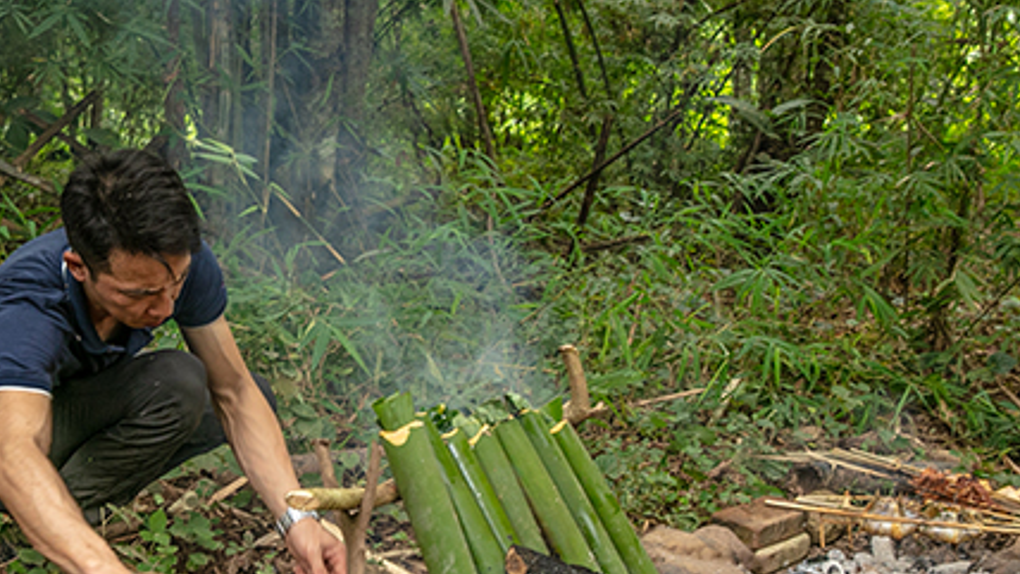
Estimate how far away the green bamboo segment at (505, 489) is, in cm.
285.2
